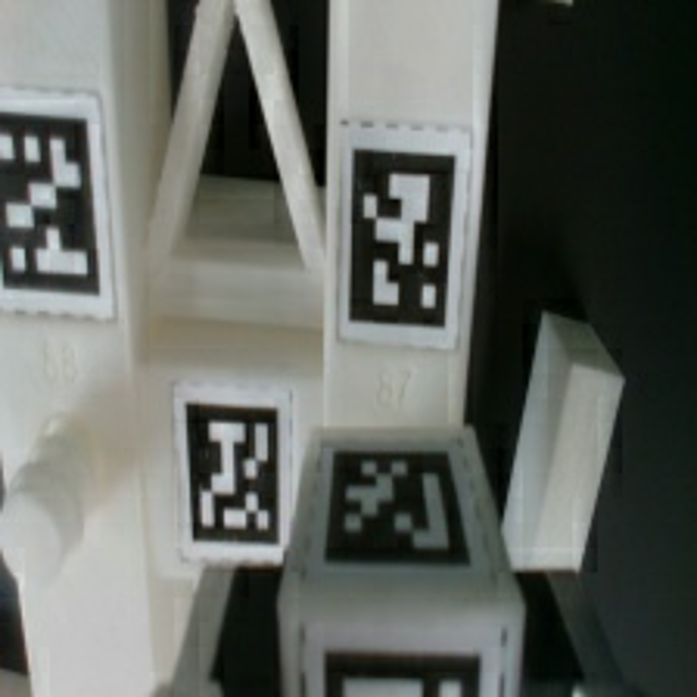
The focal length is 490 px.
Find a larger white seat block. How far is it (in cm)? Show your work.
Location: (574, 390)
Edge pixels: (522, 439), (604, 455)
Apparent span = √((604 − 522)² + (455 − 439)²) = 84 px
Real span ≈ 3.3 cm
Distance from the camera = focal length × real span ÷ apparent span = 490 × 3.3 ÷ 84 = 19.2 cm
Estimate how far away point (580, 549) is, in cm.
19.3
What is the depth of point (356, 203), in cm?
9.3
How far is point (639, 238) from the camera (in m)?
0.20
